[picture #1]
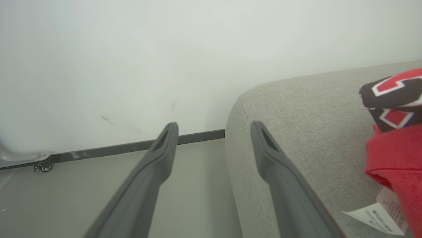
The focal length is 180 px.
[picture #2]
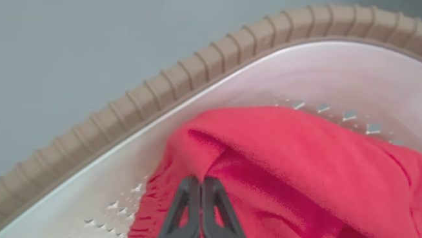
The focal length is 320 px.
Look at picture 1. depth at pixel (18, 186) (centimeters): 69
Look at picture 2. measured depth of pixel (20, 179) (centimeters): 11
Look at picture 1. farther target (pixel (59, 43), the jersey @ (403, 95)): pixel (59, 43)
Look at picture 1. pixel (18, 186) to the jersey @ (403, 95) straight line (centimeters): 112
